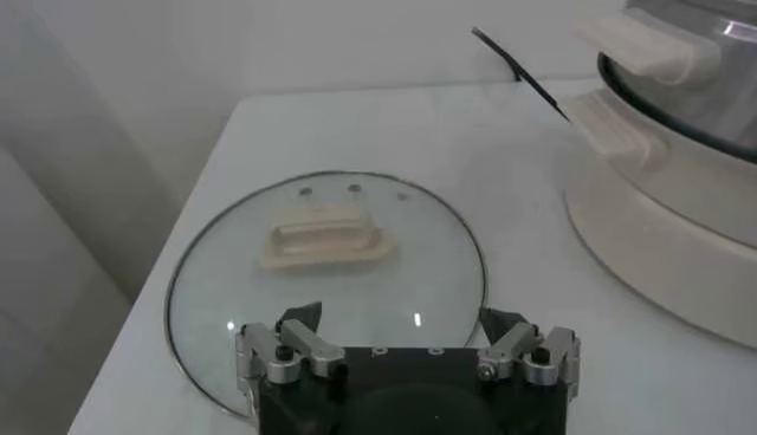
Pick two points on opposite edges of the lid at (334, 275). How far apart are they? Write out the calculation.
Actual size ≈ 28.4 cm
Opposite edges: (166, 329), (470, 233)
Size in the image = √((470 - 166)² + (329 - 233)²) = 319 px
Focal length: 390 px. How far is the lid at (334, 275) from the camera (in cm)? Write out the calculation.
Distance = focal length · actual size / size in the image = 390 · 28.4 / 319 = 34.7 cm
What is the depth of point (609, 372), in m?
0.284
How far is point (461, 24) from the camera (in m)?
0.577
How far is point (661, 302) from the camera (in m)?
0.308
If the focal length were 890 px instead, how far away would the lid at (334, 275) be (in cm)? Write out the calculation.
Distance = focal length · actual size / size in the image = 890 · 28.4 / 319 = 79.2 cm
